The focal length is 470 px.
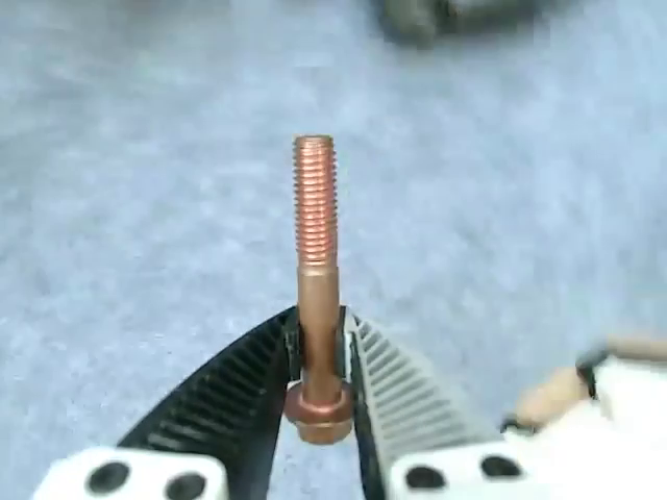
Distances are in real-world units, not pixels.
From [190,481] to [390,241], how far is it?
108 mm

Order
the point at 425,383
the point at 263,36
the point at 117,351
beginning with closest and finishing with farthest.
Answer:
the point at 425,383 → the point at 263,36 → the point at 117,351

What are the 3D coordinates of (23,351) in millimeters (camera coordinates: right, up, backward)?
(-119, -42, -187)

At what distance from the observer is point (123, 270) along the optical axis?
0.170 metres

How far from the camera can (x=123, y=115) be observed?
14.6 cm

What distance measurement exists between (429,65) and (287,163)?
52 millimetres

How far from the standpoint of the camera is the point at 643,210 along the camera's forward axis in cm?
15.8

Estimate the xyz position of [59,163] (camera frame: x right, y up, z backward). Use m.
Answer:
(-0.086, 0.026, -0.153)

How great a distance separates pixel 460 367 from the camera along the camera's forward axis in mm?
188

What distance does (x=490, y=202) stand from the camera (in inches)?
6.18

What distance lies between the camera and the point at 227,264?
0.552ft

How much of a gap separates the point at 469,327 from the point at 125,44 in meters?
0.150

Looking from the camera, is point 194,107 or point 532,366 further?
point 532,366

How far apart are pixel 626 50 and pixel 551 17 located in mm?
25

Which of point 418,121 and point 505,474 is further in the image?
point 418,121

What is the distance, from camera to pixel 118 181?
0.511 feet

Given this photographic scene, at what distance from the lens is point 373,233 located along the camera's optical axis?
0.163 meters
